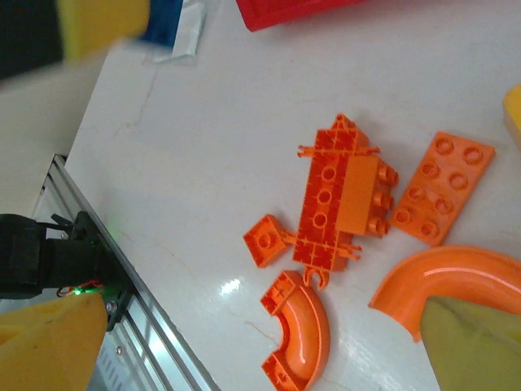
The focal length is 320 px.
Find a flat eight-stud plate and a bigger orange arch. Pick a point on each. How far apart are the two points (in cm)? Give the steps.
Flat eight-stud plate: pixel (443, 189), depth: about 18.4 cm
Bigger orange arch: pixel (456, 272), depth: about 17.0 cm
Difference in the image plane: about 4.5 cm
Depth difference = 18.4 - 17.0 = 1.4 cm
Total distance = sqrt(difference in the image plane^2 + depth difference^2) = sqrt(4.5^2 + 1.4^2) = 4.7 cm
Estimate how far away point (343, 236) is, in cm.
20.8
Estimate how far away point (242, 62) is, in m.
0.328
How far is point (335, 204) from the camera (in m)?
0.215
